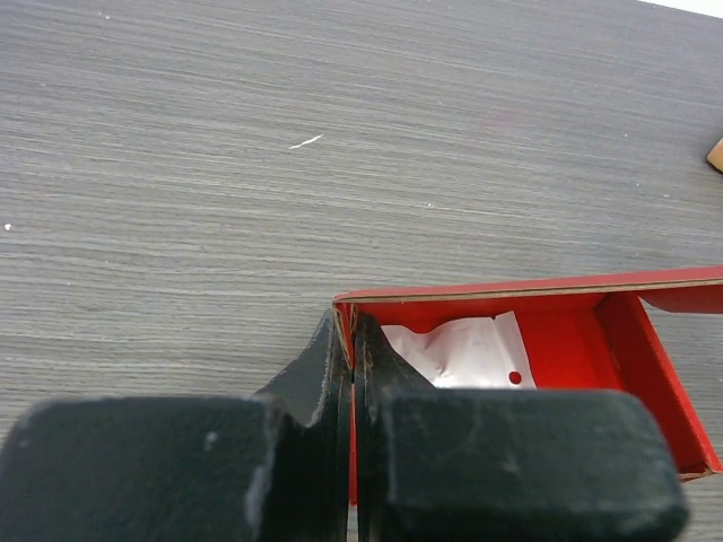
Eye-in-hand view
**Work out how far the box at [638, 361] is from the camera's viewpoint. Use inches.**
7.2

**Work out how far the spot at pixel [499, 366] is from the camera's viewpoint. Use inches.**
7.5

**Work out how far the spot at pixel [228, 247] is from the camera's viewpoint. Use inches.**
8.6

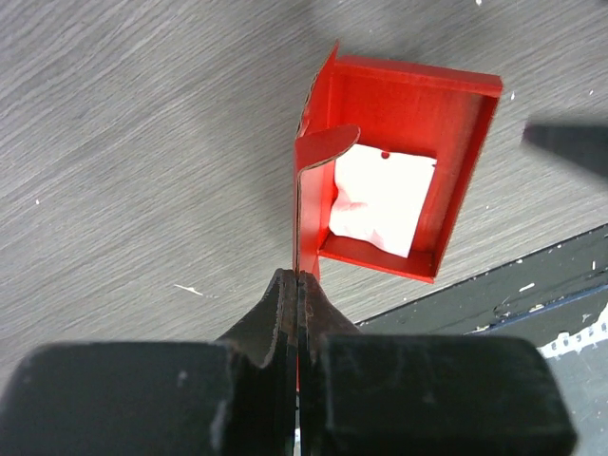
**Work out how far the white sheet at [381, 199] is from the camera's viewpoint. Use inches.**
9.4

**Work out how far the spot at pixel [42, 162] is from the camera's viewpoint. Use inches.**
9.8

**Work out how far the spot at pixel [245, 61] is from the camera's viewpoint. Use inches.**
8.6

